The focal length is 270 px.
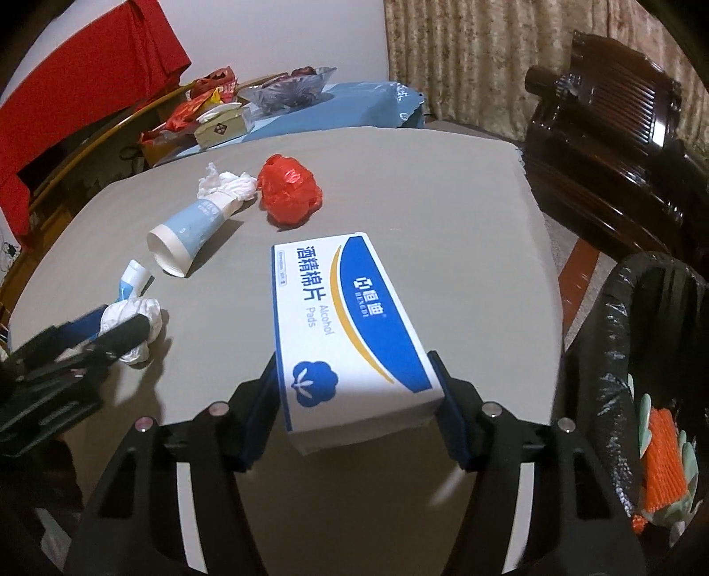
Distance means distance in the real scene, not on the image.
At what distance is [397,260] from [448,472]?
0.138m

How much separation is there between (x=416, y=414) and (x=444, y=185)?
0.223 metres

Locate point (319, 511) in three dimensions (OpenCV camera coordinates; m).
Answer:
(-0.017, 0.104, 0.096)

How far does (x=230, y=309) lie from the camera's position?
17.8 centimetres

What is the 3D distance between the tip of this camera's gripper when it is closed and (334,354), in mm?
37

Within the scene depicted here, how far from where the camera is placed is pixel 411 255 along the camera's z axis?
0.189 m

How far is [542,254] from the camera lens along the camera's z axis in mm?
179

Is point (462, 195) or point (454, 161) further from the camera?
point (454, 161)

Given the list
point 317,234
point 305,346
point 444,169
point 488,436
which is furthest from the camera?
point 444,169

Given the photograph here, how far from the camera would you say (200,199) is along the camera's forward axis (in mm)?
204

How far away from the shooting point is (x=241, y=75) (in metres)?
1.180

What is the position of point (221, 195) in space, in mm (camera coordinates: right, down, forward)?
(-119, -84, 207)

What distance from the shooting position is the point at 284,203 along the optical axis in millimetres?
203

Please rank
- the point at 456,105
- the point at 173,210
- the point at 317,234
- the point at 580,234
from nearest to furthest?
the point at 317,234
the point at 173,210
the point at 580,234
the point at 456,105

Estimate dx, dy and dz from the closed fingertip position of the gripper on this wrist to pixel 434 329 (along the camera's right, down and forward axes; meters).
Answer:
(0.044, -0.014, 0.021)

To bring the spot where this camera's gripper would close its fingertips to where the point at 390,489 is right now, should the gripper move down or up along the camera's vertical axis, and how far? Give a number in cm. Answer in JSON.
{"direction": "down", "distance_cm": 5.5}

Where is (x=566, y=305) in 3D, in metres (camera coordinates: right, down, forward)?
(0.660, 0.048, 0.663)

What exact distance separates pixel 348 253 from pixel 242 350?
0.089m

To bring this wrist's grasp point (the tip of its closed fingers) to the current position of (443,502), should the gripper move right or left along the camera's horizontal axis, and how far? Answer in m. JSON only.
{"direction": "right", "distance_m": 0.039}

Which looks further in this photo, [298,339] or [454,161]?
[454,161]

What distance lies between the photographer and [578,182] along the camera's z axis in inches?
28.50

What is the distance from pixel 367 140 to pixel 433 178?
132mm

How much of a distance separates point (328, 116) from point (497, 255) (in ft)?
1.490

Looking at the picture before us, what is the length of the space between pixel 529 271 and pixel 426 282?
8.0 centimetres

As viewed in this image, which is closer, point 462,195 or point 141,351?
point 141,351

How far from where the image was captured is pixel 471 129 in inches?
64.13

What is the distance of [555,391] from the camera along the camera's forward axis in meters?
0.114
